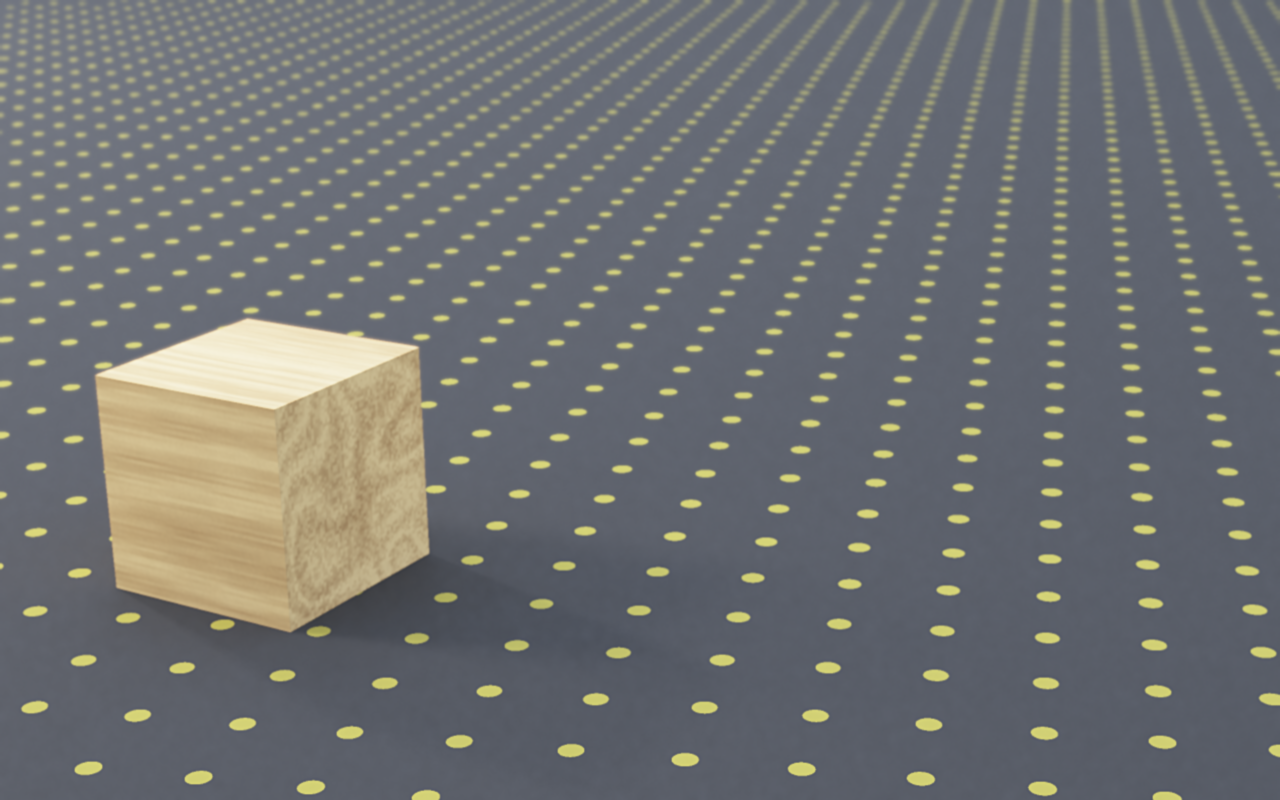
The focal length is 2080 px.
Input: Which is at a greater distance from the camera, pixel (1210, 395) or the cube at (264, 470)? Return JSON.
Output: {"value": "pixel (1210, 395)"}
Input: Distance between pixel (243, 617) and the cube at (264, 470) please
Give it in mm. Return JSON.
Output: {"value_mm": 30}
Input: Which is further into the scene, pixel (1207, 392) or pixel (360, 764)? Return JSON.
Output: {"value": "pixel (1207, 392)"}
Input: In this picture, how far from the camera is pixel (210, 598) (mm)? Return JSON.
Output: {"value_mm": 370}
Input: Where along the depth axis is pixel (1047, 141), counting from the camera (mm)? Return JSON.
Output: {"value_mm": 766}
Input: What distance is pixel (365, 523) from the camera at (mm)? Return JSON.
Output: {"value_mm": 377}
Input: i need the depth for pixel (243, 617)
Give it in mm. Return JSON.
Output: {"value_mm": 367}
